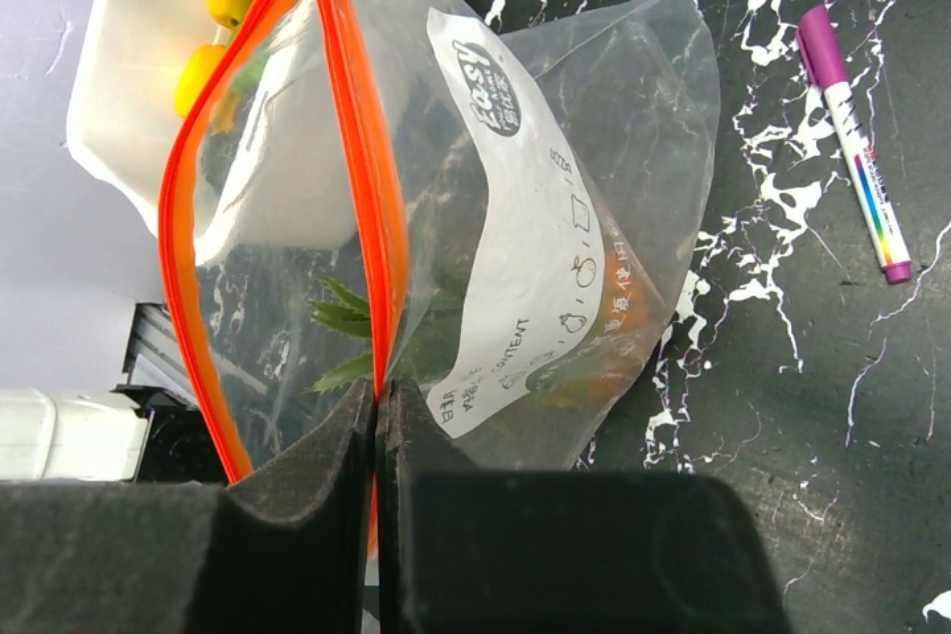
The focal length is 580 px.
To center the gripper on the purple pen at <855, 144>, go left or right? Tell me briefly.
Right.
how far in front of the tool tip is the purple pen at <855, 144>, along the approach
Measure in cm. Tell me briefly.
15.1 cm or so.
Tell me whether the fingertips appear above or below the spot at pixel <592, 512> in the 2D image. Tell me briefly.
The fingertips appear above the spot at pixel <592, 512> in the 2D image.
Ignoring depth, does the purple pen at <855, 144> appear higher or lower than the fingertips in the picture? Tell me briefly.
The purple pen at <855, 144> is higher in the picture.
